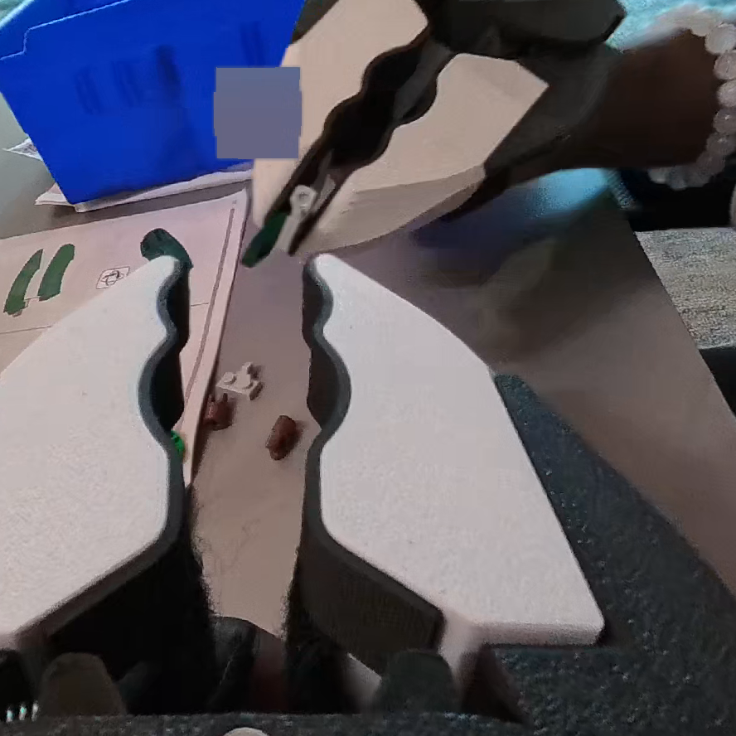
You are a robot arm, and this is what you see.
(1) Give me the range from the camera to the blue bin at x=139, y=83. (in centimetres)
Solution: ~32.7 centimetres.
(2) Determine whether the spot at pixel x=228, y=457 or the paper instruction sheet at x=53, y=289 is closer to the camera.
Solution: The spot at pixel x=228, y=457.
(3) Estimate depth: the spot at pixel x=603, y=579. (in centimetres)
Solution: ~7.5 centimetres.
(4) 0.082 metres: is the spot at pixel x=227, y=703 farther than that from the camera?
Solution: Yes.
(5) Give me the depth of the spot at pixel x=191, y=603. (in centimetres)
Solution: ~19.3 centimetres.
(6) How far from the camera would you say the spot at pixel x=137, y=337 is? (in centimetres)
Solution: ~9.8 centimetres.
